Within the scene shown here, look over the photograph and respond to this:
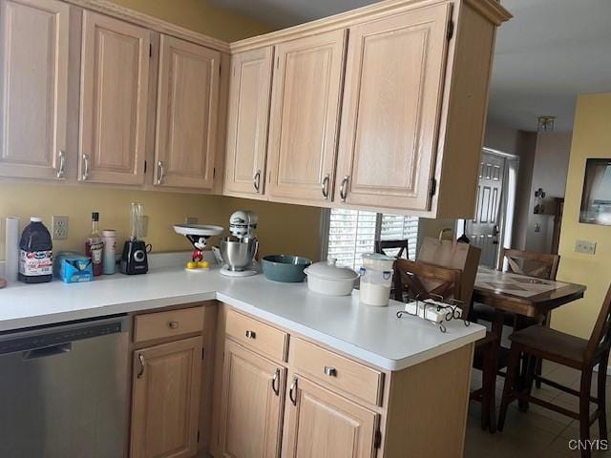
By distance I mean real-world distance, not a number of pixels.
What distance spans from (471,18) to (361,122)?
0.58m

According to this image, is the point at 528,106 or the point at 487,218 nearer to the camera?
the point at 528,106

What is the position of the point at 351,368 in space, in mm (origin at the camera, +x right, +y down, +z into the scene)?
(158, 478, 1566)

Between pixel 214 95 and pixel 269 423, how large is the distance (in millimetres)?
1701

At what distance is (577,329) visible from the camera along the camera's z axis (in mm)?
4254

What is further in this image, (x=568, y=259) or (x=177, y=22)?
(x=568, y=259)

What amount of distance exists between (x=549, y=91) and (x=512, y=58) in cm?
114

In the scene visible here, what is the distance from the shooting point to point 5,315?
5.16 feet

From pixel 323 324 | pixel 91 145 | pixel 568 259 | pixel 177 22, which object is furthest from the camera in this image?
pixel 568 259

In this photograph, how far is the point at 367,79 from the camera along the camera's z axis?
200 centimetres

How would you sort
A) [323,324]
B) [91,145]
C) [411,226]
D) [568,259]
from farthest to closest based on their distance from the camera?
[411,226] > [568,259] > [91,145] > [323,324]

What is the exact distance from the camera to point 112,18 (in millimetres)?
2076

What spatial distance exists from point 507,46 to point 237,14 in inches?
71.6

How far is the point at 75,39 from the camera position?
6.51 feet

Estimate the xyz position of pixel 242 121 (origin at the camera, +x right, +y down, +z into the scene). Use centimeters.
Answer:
(-35, -60, 254)

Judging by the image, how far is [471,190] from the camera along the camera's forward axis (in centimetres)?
196

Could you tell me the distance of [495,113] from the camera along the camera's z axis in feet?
17.8

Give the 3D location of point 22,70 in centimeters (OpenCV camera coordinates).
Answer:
(-115, -65, 186)

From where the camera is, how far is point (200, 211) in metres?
2.82

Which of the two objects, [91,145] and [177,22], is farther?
[177,22]

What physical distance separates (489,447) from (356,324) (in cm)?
156

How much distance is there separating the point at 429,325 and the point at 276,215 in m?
1.62

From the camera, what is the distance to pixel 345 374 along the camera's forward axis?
5.21 ft
